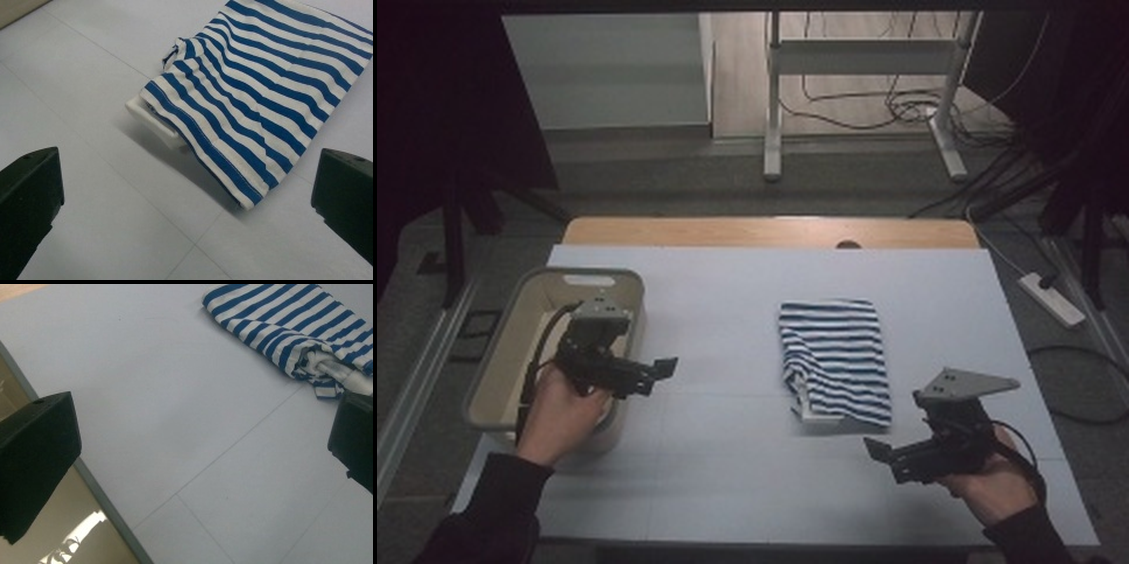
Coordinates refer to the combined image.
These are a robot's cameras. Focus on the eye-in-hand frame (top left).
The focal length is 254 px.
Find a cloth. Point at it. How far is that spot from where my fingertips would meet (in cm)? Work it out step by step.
Where the fingertips would meet: at (182, 154), depth: about 11.2 cm
Cloth: at (266, 87), depth: about 21.9 cm
Ahead = object depth - fingertip depth = 21.9 - 11.2 = 10.7 cm
Right of the fingertips: about 8.1 cm
Down from the fingertips: about -5.1 cm
Total distance = sqrt(ahead^2 + right^2 + down^2) = sqrt(10.7^2 + 8.1^2 + (-5.1)^2) = 14.4 cm
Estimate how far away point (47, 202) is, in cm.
8.0
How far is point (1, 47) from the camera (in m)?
0.316
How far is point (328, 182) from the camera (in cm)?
8.5
